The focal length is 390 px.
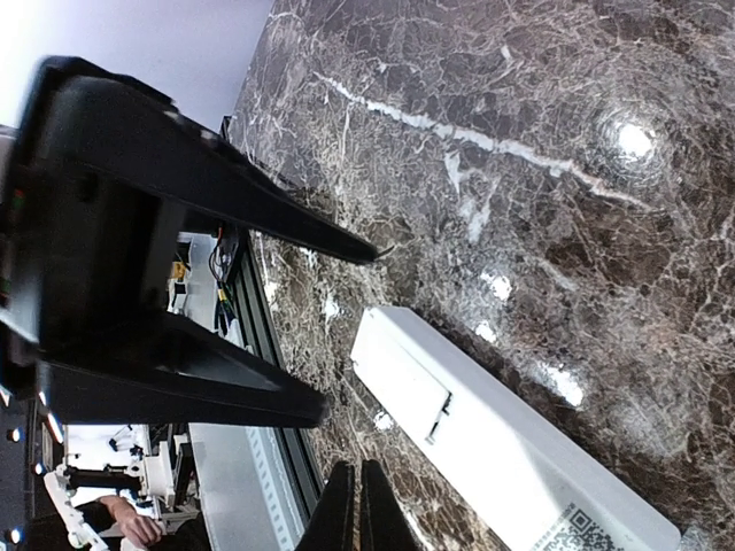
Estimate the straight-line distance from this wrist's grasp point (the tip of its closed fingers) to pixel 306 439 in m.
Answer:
0.188

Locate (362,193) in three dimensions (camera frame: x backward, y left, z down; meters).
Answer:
(-0.223, -0.003, -0.048)

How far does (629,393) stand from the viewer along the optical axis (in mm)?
93

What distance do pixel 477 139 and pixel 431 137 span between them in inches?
1.15

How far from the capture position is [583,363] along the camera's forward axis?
108mm

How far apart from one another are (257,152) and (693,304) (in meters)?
0.409

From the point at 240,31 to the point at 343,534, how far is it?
611mm

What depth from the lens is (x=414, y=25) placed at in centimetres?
18.8

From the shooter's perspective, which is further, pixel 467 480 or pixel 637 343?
pixel 467 480

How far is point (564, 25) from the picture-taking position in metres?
0.112

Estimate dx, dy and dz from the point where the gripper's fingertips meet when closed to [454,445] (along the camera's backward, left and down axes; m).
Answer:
(-0.030, -0.033, 0.006)

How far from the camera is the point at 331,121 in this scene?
0.860 ft

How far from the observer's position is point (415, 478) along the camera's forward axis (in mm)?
168

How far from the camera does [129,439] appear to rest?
271.1 centimetres

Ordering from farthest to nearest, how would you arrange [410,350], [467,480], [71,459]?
1. [71,459]
2. [410,350]
3. [467,480]

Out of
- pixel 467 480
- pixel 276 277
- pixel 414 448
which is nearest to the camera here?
pixel 467 480

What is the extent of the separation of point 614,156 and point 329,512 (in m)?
0.125

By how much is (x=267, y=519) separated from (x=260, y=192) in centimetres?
35.0

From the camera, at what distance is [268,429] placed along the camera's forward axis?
0.316 m

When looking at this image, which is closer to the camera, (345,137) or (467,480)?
(467,480)

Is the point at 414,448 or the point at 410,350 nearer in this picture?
the point at 410,350

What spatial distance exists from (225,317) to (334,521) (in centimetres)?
41.8

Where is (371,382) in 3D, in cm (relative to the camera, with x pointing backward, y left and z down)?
(-16.8, -0.7, 4.6)

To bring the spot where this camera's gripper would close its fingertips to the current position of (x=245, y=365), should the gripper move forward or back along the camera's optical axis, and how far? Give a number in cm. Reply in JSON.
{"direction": "forward", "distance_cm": 1.9}

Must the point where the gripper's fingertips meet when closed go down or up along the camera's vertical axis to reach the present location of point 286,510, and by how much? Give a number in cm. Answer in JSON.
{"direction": "down", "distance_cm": 13.9}

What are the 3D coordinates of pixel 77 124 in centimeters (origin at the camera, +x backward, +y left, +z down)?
(-6.8, 6.2, -3.4)

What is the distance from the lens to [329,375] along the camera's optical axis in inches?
9.51
